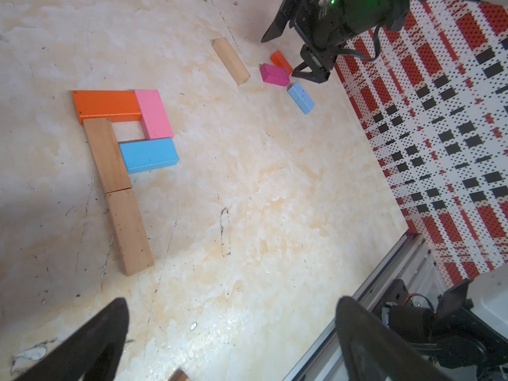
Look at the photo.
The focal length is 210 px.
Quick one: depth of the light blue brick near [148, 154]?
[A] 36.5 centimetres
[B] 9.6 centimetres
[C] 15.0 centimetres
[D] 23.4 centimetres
D
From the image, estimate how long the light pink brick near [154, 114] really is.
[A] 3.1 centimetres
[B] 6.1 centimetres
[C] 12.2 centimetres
B
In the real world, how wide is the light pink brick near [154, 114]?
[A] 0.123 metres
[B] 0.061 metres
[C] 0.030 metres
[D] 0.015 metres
C
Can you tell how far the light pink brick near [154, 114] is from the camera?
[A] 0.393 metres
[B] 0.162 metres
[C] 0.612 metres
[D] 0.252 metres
D
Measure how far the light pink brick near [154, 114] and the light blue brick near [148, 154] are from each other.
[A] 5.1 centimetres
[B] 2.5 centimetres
A
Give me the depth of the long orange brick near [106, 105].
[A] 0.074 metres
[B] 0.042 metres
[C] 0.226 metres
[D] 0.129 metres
C
